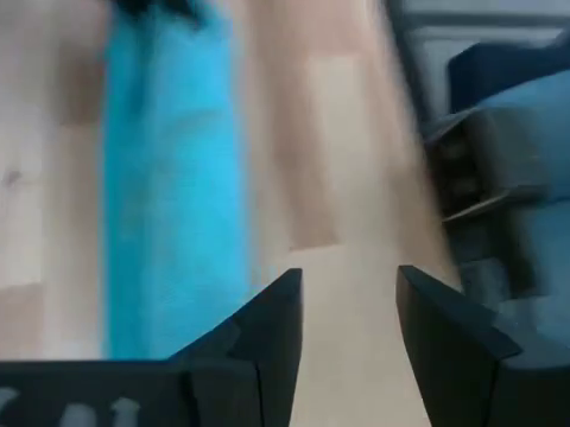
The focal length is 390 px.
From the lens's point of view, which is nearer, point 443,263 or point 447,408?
point 447,408

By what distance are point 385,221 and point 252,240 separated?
70mm

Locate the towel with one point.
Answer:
(172,178)

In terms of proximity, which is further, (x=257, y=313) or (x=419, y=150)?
(x=419, y=150)

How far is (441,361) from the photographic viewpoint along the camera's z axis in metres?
0.075

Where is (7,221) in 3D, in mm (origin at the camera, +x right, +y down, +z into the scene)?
(-120, 3, 173)

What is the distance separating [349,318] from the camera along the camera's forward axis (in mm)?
180

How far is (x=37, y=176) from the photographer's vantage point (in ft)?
0.595

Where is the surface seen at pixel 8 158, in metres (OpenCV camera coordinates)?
(-0.125, -0.025, 0.182)

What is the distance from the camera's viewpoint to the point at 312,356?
6.79 inches

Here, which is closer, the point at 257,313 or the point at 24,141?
the point at 257,313

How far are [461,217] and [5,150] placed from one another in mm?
223

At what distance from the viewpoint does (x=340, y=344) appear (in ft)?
0.577

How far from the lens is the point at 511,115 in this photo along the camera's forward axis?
18.5 centimetres

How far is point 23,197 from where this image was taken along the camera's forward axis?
178mm

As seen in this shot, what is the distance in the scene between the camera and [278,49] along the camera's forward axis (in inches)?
8.81

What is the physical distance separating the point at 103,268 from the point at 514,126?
0.205 meters

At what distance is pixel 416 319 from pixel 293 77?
16.9 centimetres
